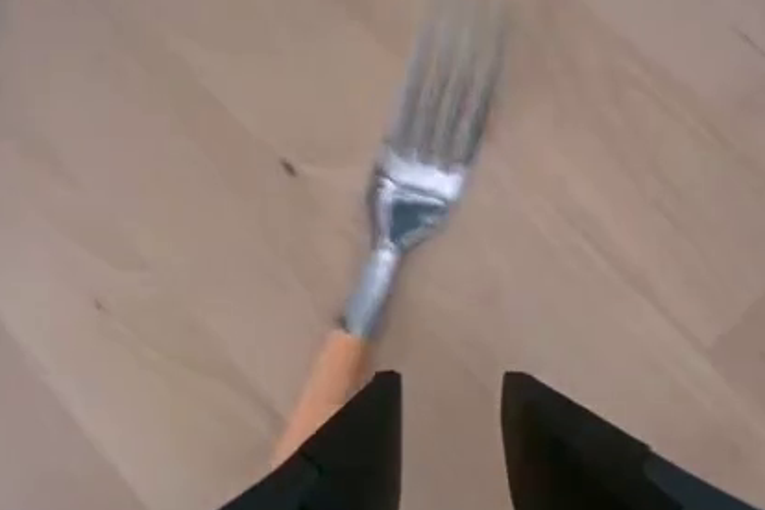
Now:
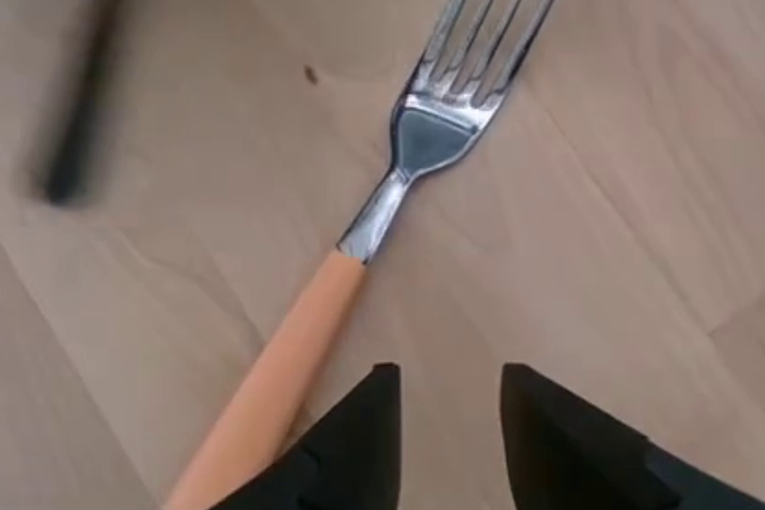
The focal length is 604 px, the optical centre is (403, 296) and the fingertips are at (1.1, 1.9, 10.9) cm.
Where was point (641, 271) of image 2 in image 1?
[627, 300]
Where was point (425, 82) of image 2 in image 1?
[394, 159]
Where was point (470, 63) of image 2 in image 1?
[432, 137]
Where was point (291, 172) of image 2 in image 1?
[285, 261]
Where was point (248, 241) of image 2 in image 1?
[256, 330]
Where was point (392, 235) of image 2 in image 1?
[389, 304]
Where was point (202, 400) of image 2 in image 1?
[231, 476]
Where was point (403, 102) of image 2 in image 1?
[376, 180]
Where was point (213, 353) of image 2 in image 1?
[239, 438]
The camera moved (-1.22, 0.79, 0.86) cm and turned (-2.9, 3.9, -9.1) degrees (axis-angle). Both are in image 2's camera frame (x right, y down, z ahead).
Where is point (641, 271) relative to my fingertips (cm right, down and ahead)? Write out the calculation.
In image 1: (627, 300)
Lens distortion: small
Corrected for the turn = (627, 300) rotated by (2.9, -3.9, 9.1) degrees = (580, 301)
Parallax in x = 580 − 641 = -61 px
Pixels from centre = 580 − 403 = 177 px
Depth = (focal length × move right − pixels from centre × move ahead) ÷ parallax = (604 × (-1.22) − 177 × 0.86) ÷ (-61) = (-736.88 − 152.22) ÷ (-61) = -889.1 ÷ (-61) = 14.6 cm
Right of the camera = (x − centre x) × depth ÷ focal length = (641 − 403) × 14.6 ÷ 604 = 5.8 cm
Down from the camera = (y − centre y) × depth ÷ focal length = (271 − 296) × 14.6 ÷ 604 = -0.6 cm
Offset = (right, down, depth) − fingertips = (5.8, -0.6, 14.6) − (1.1, 1.9, 10.9) = (4.7, -2.5, 3.7) cm
If I closed now, would that point be between the fingertips? no
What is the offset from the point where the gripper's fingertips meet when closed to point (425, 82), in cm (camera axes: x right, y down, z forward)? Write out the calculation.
In image 1: (394, 159)
Lens distortion: small
Corrected for the turn = (394, 159) rotated by (2.9, -3.9, 9.1) degrees = (377, 123)
Parallax in x = 377 − 425 = -48 px
Pixels from centre = 377 − 403 = -26 px
Depth = (focal length × move right − pixels from centre × move ahead) ÷ parallax = (604 × (-1.22) − (-26) × 0.86) ÷ (-48) = (-736.88 − (-22.36)) ÷ (-48) = -714.52 ÷ (-48) = 14.9 cm
Right of the camera = (x − centre x) × depth ÷ focal length = (425 − 403) × 14.9 ÷ 604 = 0.5 cm
Down from the camera = (y − centre y) × depth ÷ focal length = (82 − 296) × 14.9 ÷ 604 = -5.3 cm
Offset = (right, down, depth) − fingertips = (0.5, -5.3, 14.9) − (1.1, 1.9, 10.9) = (-0.6, -7.2, 4.0) cm
If I closed now, would that point be between the fingertips? no
